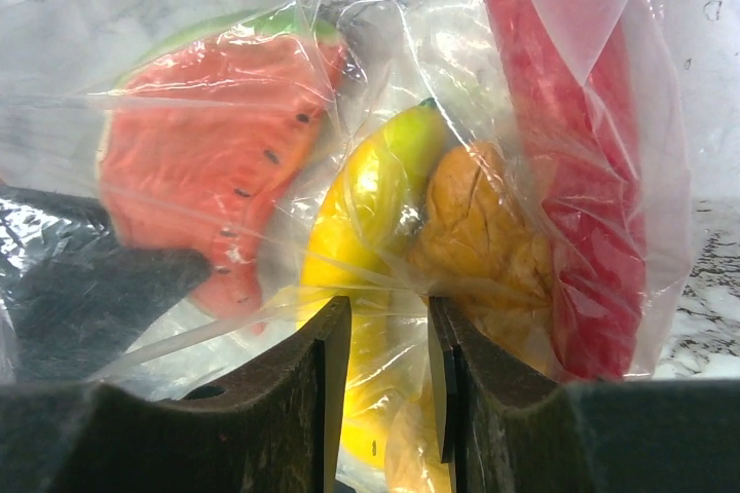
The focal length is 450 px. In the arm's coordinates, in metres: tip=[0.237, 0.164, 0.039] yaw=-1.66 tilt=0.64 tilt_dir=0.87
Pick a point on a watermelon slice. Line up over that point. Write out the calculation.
Watermelon slice: at (200, 159)
Spot straight below the gripper: (391, 304)
Gap right in the picture ≈ -0.077 m
Gap up in the picture ≈ 0.038 m
Picture right, in the arm's axes = (cos(yaw), sin(yaw)) = (cos(-1.66), sin(-1.66)) = (-0.089, -0.996)
Picture up, in the arm's axes = (-sin(yaw), cos(yaw)) = (0.996, -0.089)
Move = gap right × picture right + gap up × picture up = -0.077 × (-0.089, -0.996) + 0.038 × (0.996, -0.089) = (0.045, 0.073) m
New position = tip + move = (0.237, 0.164) + (0.045, 0.073) = (0.282, 0.237) m
Distance to move = √(0.045² + 0.073²) = 0.086 m
Lined up before moving (within 0.02 m)? 0.086 ≥ 0.02, so no
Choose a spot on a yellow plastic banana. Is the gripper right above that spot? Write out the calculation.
Yellow plastic banana: at (361, 231)
Spot straight below the gripper: (391, 304)
Gap right in the picture ≈ -0.008 m
Gap up in the picture ≈ 0.026 m
Picture right, in the arm's axes = (cos(yaw), sin(yaw)) = (cos(-1.66), sin(-1.66)) = (-0.089, -0.996)
Picture up, in the arm's axes = (-sin(yaw), cos(yaw)) = (0.996, -0.089)
Move = gap right × picture right + gap up × picture up = -0.008 × (-0.089, -0.996) + 0.026 × (0.996, -0.089) = (0.027, 0.006) m
New position = tip + move = (0.237, 0.164) + (0.027, 0.006) = (0.264, 0.170) m
Distance to move = √(0.027² + 0.006²) = 0.028 m
Lined up (within 0.02 m)? 0.028 ≥ 0.02, so no
